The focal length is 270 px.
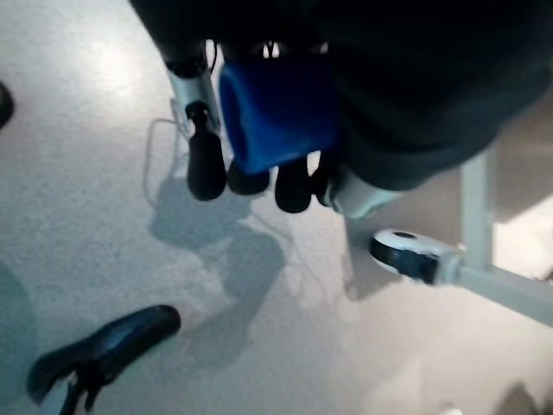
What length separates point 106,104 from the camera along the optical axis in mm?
353

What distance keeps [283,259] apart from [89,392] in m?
0.329

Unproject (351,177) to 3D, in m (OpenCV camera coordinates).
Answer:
(0.025, -0.015, 0.097)

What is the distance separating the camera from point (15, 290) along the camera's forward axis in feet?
1.148

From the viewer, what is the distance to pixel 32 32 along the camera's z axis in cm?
31.1

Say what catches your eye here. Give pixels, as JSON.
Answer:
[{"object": "caster wheel", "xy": [409, 253]}]

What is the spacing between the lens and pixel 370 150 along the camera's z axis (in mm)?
76

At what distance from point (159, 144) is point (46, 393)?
0.360m

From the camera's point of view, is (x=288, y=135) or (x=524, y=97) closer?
(x=524, y=97)

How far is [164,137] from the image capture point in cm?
38.7

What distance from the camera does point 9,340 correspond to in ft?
1.165

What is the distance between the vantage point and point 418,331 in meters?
0.688

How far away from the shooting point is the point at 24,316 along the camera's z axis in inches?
14.11

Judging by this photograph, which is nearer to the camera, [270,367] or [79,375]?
[79,375]

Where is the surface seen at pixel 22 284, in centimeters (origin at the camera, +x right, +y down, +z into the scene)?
(-33.7, 8.5, 35.2)

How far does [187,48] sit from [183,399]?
1.834 feet

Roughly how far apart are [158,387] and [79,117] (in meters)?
0.431

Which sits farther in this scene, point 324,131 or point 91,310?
point 91,310
